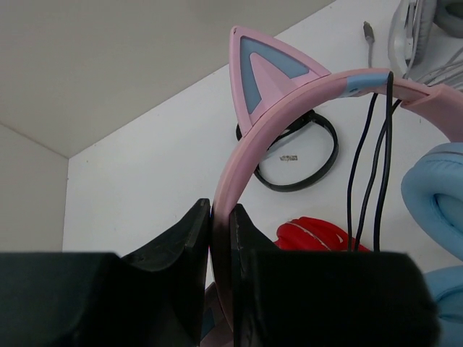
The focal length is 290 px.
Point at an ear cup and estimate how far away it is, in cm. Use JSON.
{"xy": [432, 183], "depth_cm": 16.0}
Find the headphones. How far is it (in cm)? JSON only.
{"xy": [278, 83], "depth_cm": 13.4}
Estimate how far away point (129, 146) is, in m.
0.693
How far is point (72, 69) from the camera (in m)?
0.580
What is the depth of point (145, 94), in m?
0.676
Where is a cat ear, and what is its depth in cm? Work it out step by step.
Position in the image: (269, 69)
Edge pixels: (232, 29), (282, 98)
Size in the image = √((282 - 232)² + (98 - 29)²) = 85 px
Physical size ≈ 4.1 cm
Depth = focal length × physical size / size in the image = 290 × 4.1 / 85 = 14.0 cm
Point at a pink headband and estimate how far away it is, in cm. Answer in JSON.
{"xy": [286, 97], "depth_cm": 13.0}
